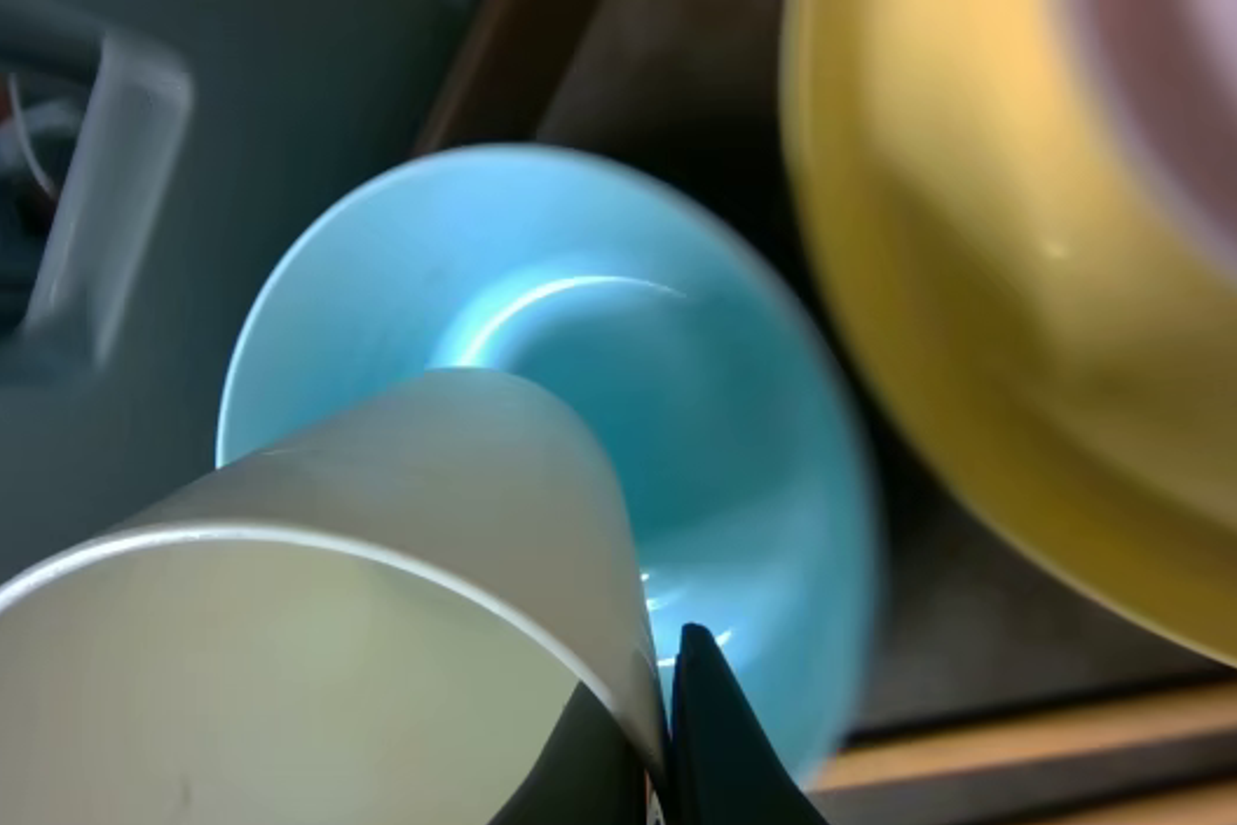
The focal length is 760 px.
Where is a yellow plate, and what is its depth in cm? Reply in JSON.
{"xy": [1151, 430], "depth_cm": 12.6}
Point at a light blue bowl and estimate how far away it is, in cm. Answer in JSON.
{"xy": [516, 258], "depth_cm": 14.7}
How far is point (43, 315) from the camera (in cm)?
13.1
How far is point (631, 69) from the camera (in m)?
0.15
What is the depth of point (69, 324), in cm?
13.4
